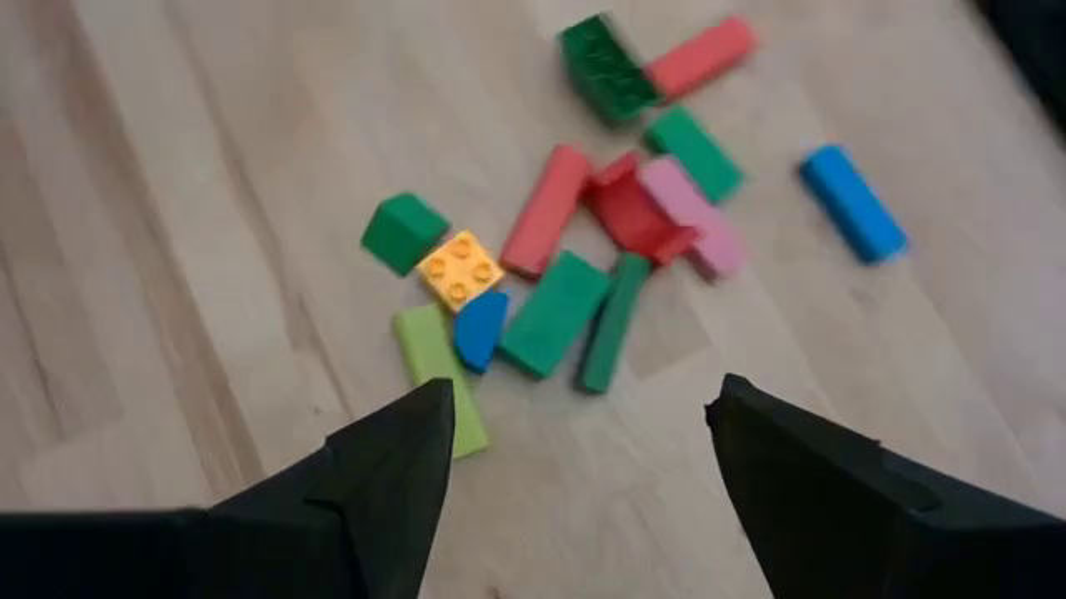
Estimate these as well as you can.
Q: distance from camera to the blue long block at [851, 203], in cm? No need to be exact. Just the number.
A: 32
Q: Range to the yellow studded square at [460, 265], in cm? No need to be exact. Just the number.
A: 27
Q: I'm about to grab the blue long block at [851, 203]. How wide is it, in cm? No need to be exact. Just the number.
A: 3
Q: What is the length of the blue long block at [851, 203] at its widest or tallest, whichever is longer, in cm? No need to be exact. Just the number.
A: 8
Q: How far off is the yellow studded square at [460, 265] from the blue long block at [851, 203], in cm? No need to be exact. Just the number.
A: 23
